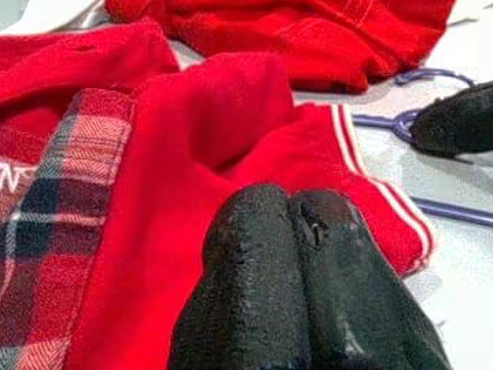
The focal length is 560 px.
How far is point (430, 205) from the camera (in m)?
0.255
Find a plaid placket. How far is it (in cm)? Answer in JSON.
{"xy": [26, 244], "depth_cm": 15.4}
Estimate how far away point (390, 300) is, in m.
0.067
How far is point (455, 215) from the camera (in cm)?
25.0
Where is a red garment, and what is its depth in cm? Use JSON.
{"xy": [350, 4], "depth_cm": 40.4}
